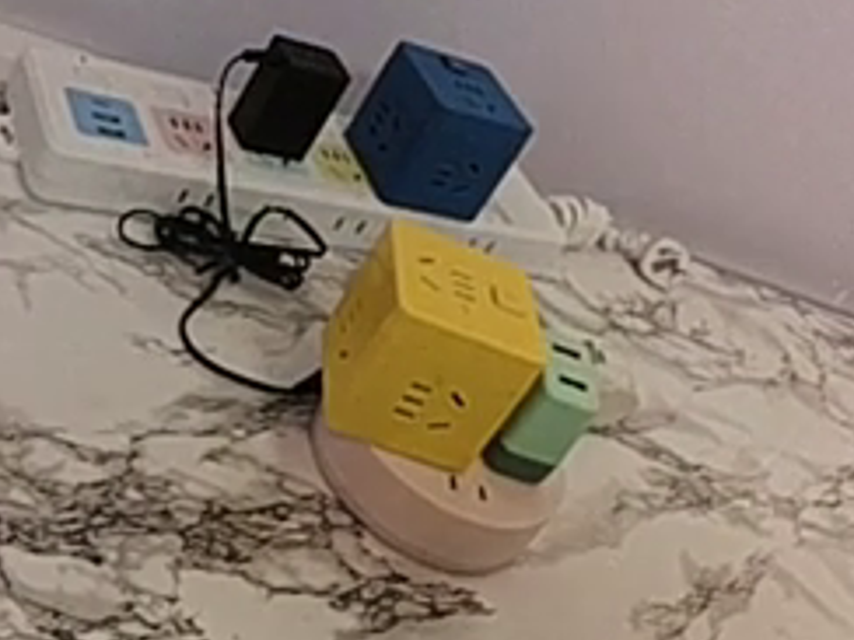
Prompt: After the white power strip at <113, 138> and the yellow cube socket at <432, 333> trade places, the yellow cube socket at <432, 333> ends up on which side of where it started in the image, left or right?
Response: left

Prompt: If a printed copy of the photo were rotated by 180 degrees twice, where would the teal socket block at <558, 410> be, right or left?
Response: right

Prompt: Suppose the image were accidentally flipped left-to-right. On which side of centre would the teal socket block at <558, 410> then be, right or left?
Response: left

Prompt: If a printer prints this photo starting from its bottom edge, which of the yellow cube socket at <432, 333> or the blue cube at <439, 131> gets printed first?
Response: the yellow cube socket

Prompt: Would sliding the blue cube at <439, 131> rightward in the image start closing the horizontal gap to the white power strip at <113, 138>?
Response: no

Prompt: If you spun the picture half a turn, which of the blue cube at <439, 131> or the yellow cube socket at <432, 333> would sit higher in the frame?
Response: the yellow cube socket

